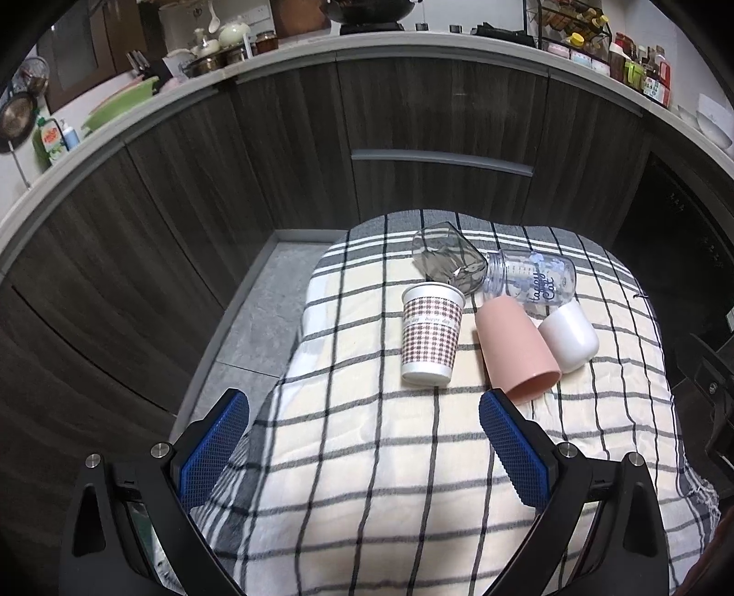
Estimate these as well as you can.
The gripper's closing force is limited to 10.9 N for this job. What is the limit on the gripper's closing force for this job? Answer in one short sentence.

The closing force is limited to 10.9 N.

the depth at the white cup at (570,336)? Answer in a sentence.

The depth is 24.8 centimetres.

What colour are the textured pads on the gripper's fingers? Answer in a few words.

Dark blue

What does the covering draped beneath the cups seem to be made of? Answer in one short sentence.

It seems to be made of woven fabric.

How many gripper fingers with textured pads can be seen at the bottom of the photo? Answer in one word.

Two

